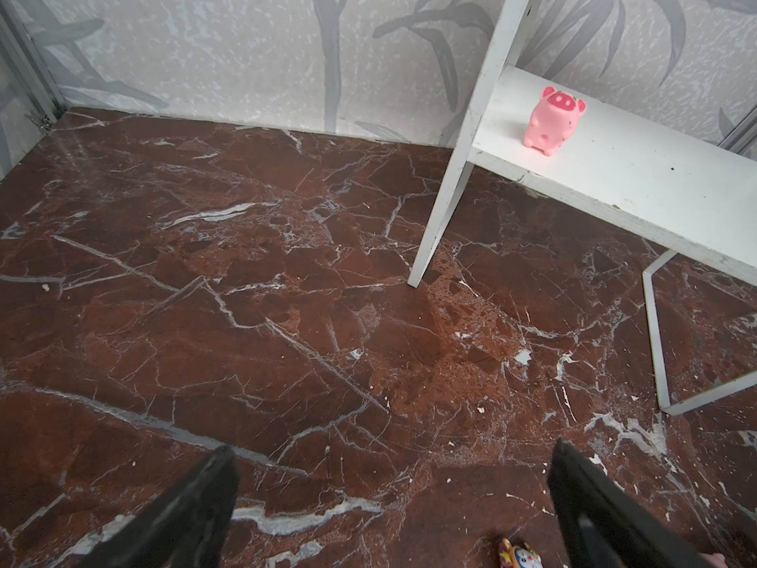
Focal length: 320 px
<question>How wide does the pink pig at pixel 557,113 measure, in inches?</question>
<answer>~1.2 inches.</answer>
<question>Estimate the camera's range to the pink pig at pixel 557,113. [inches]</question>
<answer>~8.3 inches.</answer>
